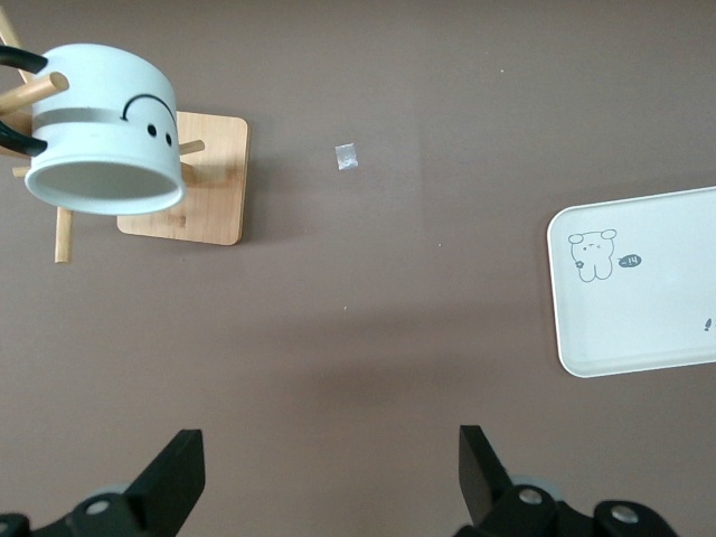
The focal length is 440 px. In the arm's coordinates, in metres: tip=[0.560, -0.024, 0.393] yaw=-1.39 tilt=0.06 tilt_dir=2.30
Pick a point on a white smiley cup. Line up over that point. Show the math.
White smiley cup: at (103, 145)
Where the gripper would land: (370, 284)
Offset right in the picture ≈ -0.147 m
Offset up in the picture ≈ 0.128 m
Picture right, in the arm's axes = (cos(yaw), sin(yaw)) = (cos(-1.39), sin(-1.39)) = (0.180, -0.984)
Picture up, in the arm's axes = (-sin(yaw), cos(yaw)) = (0.984, 0.180)
Move = offset right × picture right + offset up × picture up = -0.147 × (0.180, -0.984) + 0.128 × (0.984, 0.180) = (0.099, 0.168) m
Goal = tip + move = (0.560, -0.024) + (0.099, 0.168) = (0.659, 0.144) m
Length of the move = √(0.099² + 0.168²) = 0.195 m
Lined up to begin with (within 0.02 m)? 0.195 ≥ 0.02, so no
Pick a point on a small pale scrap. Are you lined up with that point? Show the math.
Small pale scrap: at (347, 157)
Where the gripper would land: (370, 284)
Offset right in the picture ≈ -0.028 m
Offset up in the picture ≈ 0.160 m
Picture right, in the arm's axes = (cos(yaw), sin(yaw)) = (cos(-1.39), sin(-1.39)) = (0.180, -0.984)
Picture up, in the arm's axes = (-sin(yaw), cos(yaw)) = (0.984, 0.180)
Move = offset right × picture right + offset up × picture up = -0.028 × (0.180, -0.984) + 0.160 × (0.984, 0.180) = (0.152, 0.056) m
Goal = tip + move = (0.560, -0.024) + (0.152, 0.056) = (0.712, 0.032) m
Length of the move = √(0.152² + 0.056²) = 0.162 m
Lined up (within 0.02 m)? 0.162 ≥ 0.02, so no
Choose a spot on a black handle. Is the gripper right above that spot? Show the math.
Black handle: at (24, 144)
Where the gripper would land: (370, 284)
Offset right in the picture ≈ -0.185 m
Offset up in the picture ≈ 0.127 m
Picture right, in the arm's axes = (cos(yaw), sin(yaw)) = (cos(-1.39), sin(-1.39)) = (0.180, -0.984)
Picture up, in the arm's axes = (-sin(yaw), cos(yaw)) = (0.984, 0.180)
Move = offset right × picture right + offset up × picture up = -0.185 × (0.180, -0.984) + 0.127 × (0.984, 0.180) = (0.092, 0.205) m
Goal = tip + move = (0.560, -0.024) + (0.092, 0.205) = (0.652, 0.181) m
Length of the move = √(0.092² + 0.205²) = 0.225 m
Lined up (within 0.02 m)? 0.225 ≥ 0.02, so no
